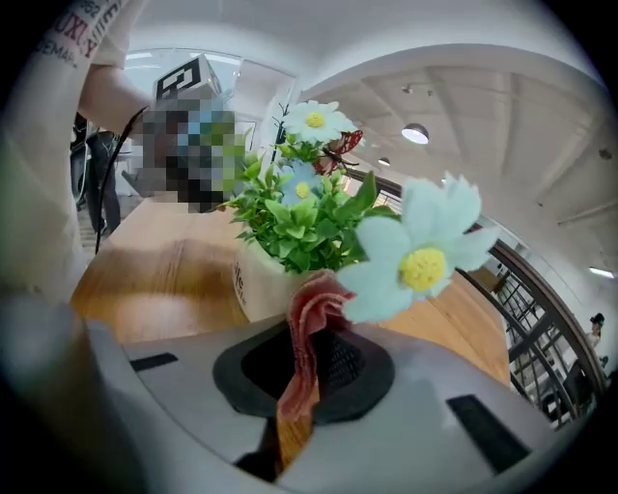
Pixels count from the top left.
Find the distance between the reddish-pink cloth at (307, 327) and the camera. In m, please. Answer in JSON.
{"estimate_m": 0.080}

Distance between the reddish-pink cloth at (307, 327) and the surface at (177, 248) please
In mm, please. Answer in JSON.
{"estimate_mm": 213}

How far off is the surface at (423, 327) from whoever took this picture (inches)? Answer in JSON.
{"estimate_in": 6.7}

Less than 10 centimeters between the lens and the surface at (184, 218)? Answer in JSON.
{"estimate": false}

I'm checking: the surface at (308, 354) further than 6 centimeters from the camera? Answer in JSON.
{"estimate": true}

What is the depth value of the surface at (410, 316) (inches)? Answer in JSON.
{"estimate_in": 7.3}

